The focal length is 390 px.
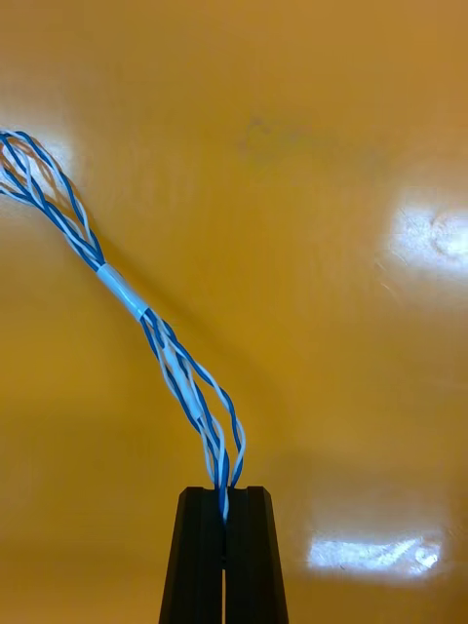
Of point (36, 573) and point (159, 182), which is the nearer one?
point (159, 182)

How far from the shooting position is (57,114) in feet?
0.39

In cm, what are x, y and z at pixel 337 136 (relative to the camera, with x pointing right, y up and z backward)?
(3.6, 5.6, -12.2)

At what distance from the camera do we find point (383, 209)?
0.13m

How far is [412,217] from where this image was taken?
127 millimetres

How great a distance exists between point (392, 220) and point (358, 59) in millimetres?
51

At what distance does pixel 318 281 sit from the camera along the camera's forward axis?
129 millimetres

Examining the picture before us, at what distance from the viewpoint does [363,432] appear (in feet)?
0.46

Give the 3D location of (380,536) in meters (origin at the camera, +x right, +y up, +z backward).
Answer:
(0.060, -0.086, -0.146)

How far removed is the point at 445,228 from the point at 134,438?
12.9 centimetres

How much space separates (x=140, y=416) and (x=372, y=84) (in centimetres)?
13.4

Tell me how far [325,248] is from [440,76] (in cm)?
6.4

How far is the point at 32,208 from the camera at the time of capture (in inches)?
4.84

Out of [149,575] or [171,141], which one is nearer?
[171,141]

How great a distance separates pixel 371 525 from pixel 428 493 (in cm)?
2.4

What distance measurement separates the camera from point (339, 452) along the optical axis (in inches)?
5.50

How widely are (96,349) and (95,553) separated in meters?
0.08

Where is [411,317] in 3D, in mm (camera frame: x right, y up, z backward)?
(64, -2, -132)

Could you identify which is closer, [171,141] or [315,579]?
[171,141]

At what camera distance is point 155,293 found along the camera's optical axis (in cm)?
12.8

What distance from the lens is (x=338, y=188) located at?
124 mm
